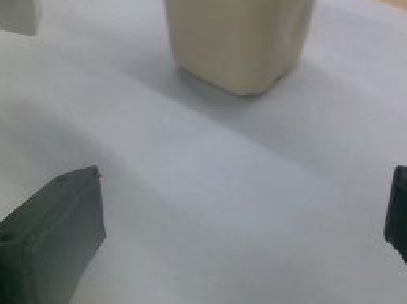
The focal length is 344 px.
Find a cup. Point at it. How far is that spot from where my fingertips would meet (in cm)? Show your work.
Where the fingertips would meet: at (241, 180), depth ~ 11.2 cm
Cup: at (238, 26), depth ~ 19.0 cm
Ahead = object depth - fingertip depth = 19.0 - 11.2 = 7.8 cm
Right of the fingertips ~ 0.5 cm
Down from the fingertips ~ -8.1 cm
Total distance = sqrt(ahead**2 + right**2 + down**2) = sqrt(7.8**2 + 0.5**2 + (-8.1)**2) = 11.3 cm
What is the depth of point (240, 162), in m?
0.205
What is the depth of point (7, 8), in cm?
16.7
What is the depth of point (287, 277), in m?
0.163
